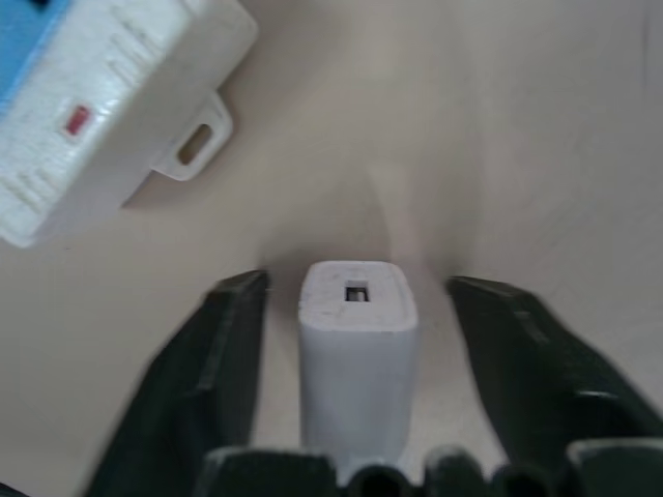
- Please report the distance between the lens and the small white cube-like charger at pixel column 356, row 347. (Unit: mm) Tell me briefly.
- 81 mm, roughly.
- Depth reading at the spot at column 506, row 184? (Unit: mm) Tell me briefly.
- 100 mm.
- camera to the spot at column 27, row 116 distance pls
(Unit: mm) Answer in a sentence.
- It's 69 mm away.
- Determine whether the spot at column 264, row 279 is located at a distance greater than 140 mm from the camera. Write 1 for yes and 0 for no.
- 0
- Tell me how far into the scene the spot at column 576, row 250 sits, measured from the camera. (Unit: mm) Answer in a sentence.
- It's about 104 mm away.
